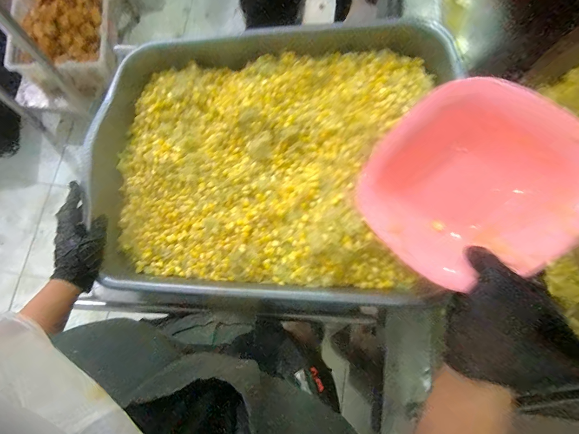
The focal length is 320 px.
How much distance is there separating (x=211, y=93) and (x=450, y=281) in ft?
1.616

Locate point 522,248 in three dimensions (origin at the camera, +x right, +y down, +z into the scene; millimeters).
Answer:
(204, 29, 306)

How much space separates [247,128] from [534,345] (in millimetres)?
518

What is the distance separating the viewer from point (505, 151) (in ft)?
1.046

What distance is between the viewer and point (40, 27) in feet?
3.960

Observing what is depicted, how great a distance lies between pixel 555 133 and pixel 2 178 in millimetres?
1871

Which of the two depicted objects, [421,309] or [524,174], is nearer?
[524,174]

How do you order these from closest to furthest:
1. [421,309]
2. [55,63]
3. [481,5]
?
[421,309] < [481,5] < [55,63]

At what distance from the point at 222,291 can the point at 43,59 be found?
1.358 metres

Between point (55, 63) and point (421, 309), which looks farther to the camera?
point (55, 63)

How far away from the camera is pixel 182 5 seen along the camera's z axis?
1811mm

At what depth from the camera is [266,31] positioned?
0.560m

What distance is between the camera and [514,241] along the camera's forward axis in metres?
0.312

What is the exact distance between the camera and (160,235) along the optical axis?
1.714 feet

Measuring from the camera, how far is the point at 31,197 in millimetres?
1345

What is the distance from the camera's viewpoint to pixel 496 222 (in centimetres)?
32.6

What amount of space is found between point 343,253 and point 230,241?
17.1 cm

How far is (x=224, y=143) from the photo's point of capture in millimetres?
566

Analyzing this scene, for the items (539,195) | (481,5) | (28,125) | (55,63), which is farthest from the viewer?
(28,125)

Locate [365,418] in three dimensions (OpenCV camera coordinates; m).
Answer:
(0.117, 0.317, 0.513)

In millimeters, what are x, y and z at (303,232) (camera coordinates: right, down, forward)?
(19, 23, 481)

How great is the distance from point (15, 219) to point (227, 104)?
4.614 feet

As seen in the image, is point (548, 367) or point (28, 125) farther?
point (28, 125)
